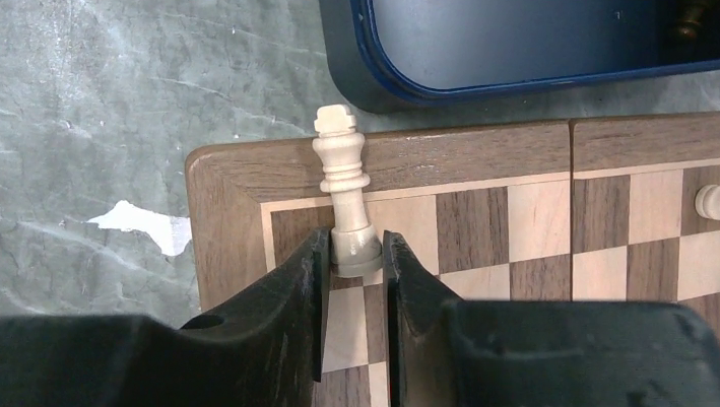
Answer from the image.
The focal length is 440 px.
### What's the depth of pixel (421, 307) in this frame, in m?
0.082

### the depth at pixel (84, 137), in m?
0.156

### Find the distance between pixel (222, 153) and pixel (421, 307). Give it in m.
0.091

